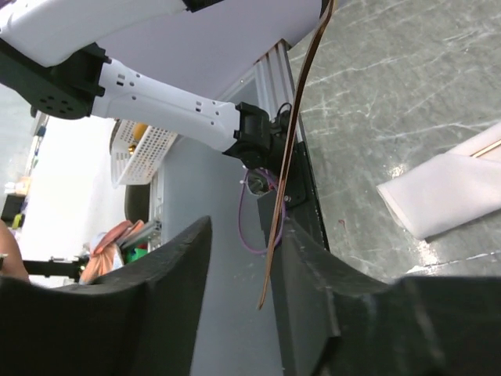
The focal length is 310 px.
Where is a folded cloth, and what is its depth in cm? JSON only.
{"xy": [446, 197], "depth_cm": 35.1}
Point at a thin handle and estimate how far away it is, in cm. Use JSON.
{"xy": [287, 150], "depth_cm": 56.4}
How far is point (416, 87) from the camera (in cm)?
44.0
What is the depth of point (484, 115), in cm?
36.9
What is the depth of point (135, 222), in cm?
102.8
